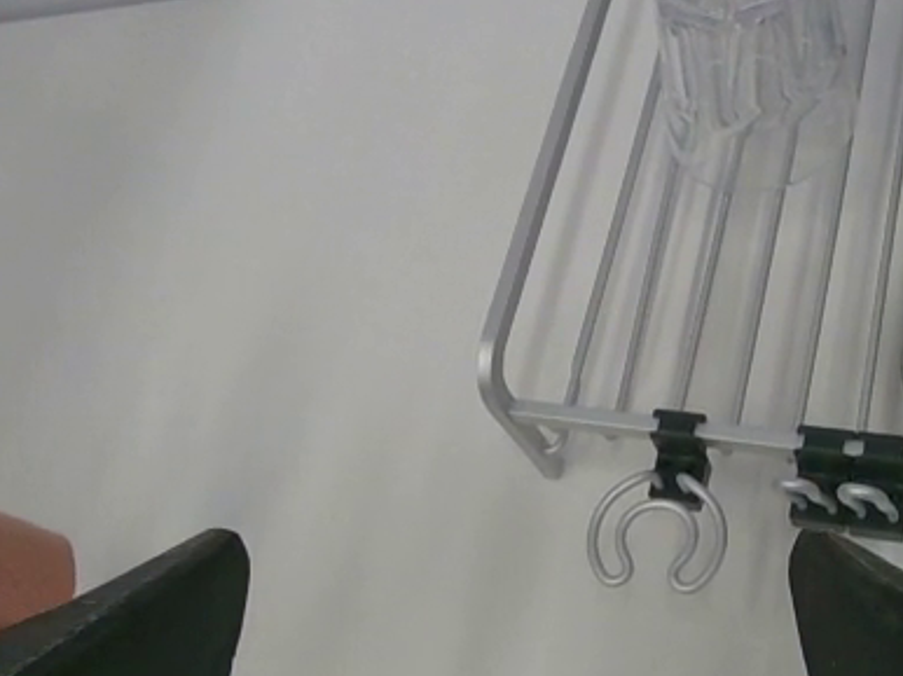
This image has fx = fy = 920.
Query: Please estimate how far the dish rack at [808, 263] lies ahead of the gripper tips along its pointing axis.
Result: 249 millimeters
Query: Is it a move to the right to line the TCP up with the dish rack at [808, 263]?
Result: yes
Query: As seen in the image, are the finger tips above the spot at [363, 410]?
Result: no
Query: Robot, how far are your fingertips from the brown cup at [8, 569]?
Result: 324 millimeters
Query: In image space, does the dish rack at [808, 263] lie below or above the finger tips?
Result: above
